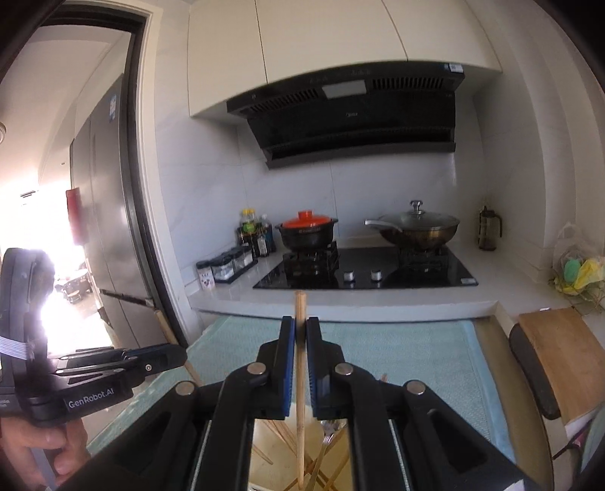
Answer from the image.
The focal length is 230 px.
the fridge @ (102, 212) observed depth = 80.3 cm
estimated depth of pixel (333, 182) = 105.8 cm
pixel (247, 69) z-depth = 62.9 cm
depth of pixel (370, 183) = 100.1 cm
